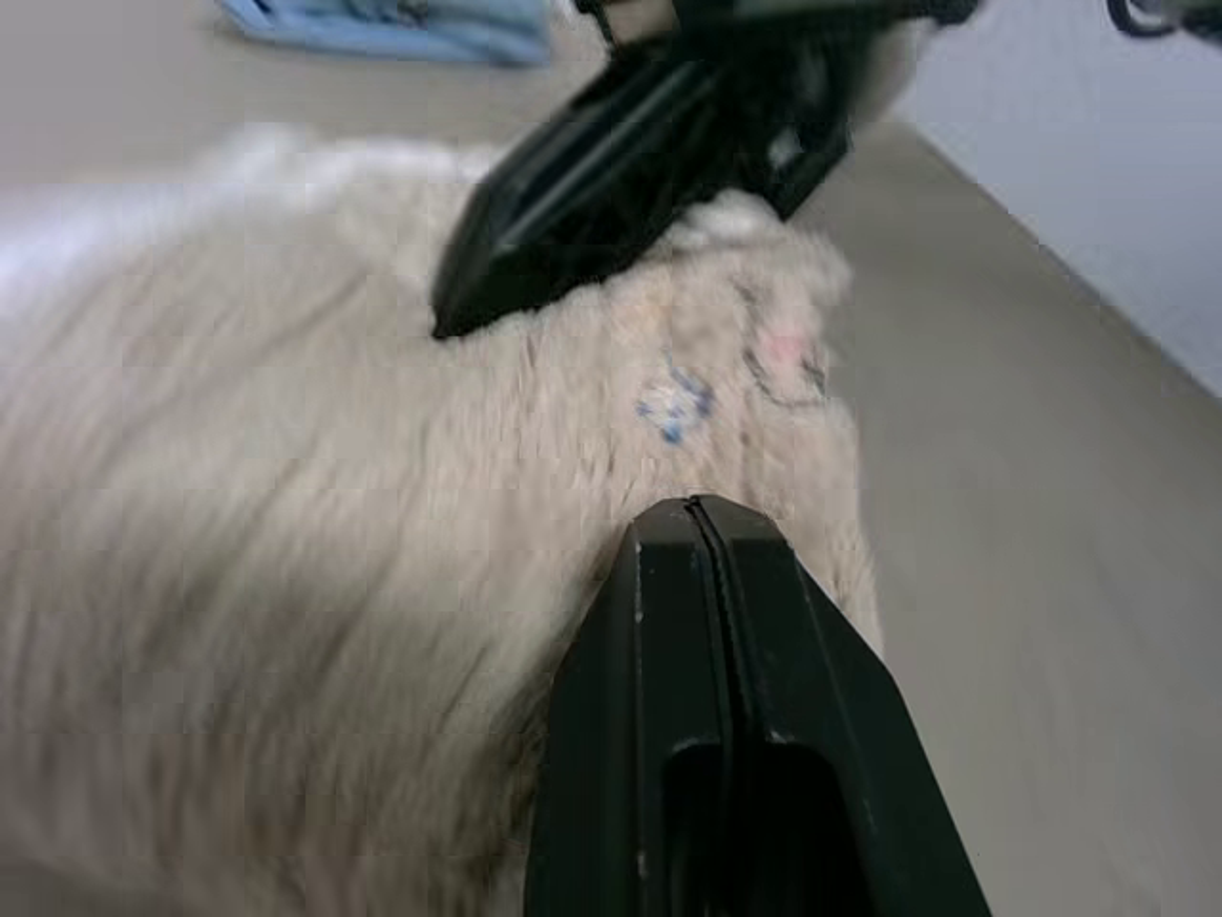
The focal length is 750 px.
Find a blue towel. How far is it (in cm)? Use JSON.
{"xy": [430, 33], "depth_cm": 35.4}
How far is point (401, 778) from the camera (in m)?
0.074
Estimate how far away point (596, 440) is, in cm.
11.5
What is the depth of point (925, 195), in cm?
29.8
